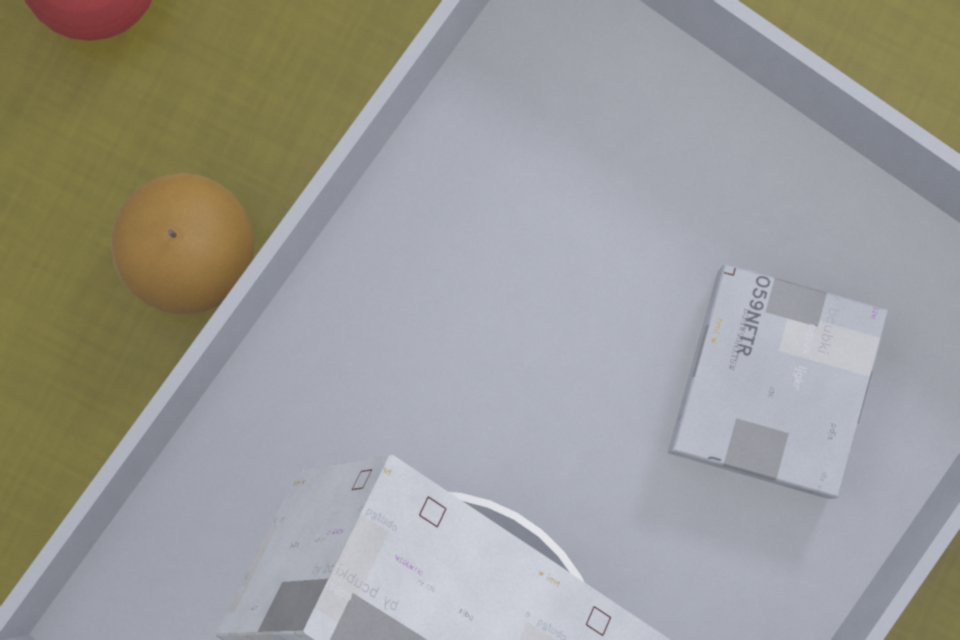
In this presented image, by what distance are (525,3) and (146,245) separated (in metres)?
0.207

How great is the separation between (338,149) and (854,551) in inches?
11.35

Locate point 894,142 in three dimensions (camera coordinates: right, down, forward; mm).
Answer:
(177, -76, 921)

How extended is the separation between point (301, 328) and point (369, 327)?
1.19 inches

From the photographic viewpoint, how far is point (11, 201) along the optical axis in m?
0.971

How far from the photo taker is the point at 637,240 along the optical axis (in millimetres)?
967

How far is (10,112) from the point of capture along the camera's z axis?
38.40 inches

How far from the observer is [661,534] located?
95.4 centimetres

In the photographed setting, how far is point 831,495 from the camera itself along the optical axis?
0.928 m

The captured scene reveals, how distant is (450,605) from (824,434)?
21.8 cm

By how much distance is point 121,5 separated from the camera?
3.069 feet

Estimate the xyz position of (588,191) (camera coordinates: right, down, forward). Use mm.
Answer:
(49, -58, 969)

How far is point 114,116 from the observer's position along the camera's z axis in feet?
3.200

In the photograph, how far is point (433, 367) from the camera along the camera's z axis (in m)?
0.961

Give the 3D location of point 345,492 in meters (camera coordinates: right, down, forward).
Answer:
(-0.050, 0.064, 0.800)

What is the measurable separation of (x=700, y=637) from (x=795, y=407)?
0.111 m

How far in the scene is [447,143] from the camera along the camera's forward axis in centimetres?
97.1

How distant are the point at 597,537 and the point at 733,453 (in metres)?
0.073
